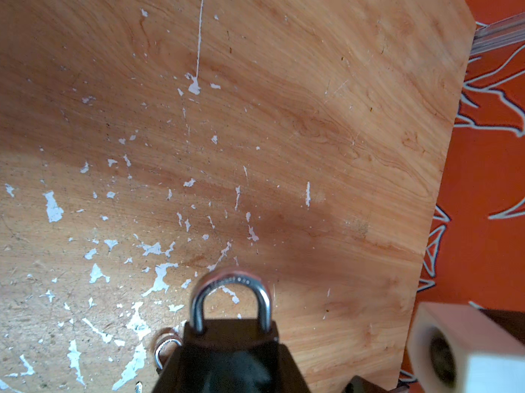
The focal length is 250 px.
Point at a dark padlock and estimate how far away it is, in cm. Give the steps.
Position in the image: (228, 356)
Edge pixels: (183, 338), (278, 341)
Span in pixels = sqrt((278 - 183)**2 + (341 - 338)**2) = 95 px
Actual span ~ 3.2 cm
Distance from the camera = focal length * actual span / span in pixels = 250 * 3.2 / 95 = 8.4 cm
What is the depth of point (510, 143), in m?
0.494
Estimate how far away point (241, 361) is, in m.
0.082
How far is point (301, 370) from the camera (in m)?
0.342
